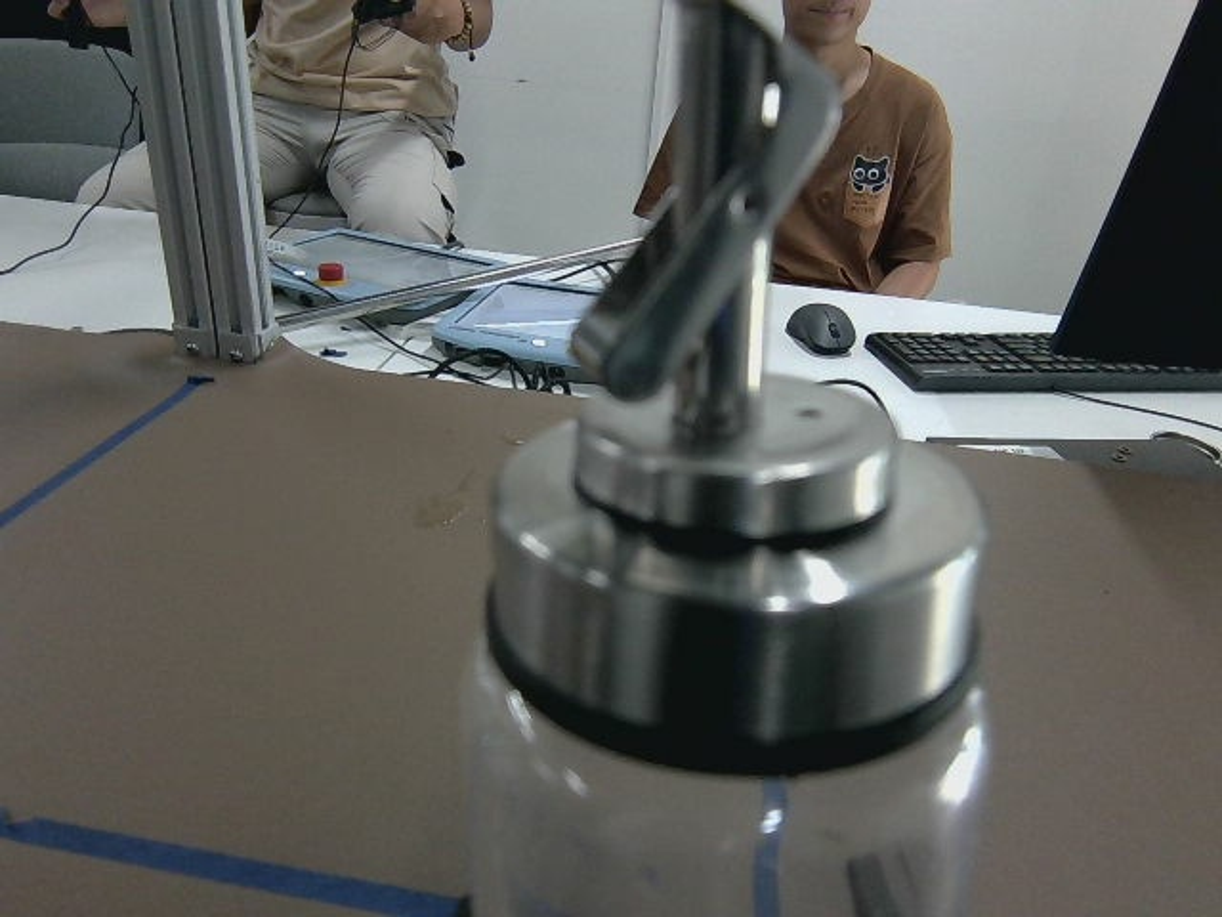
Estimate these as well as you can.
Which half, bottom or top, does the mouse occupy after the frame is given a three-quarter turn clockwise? Top
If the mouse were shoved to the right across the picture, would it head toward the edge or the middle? The edge
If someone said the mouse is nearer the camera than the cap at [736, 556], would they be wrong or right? Wrong
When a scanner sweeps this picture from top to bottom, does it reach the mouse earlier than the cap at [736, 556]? Yes
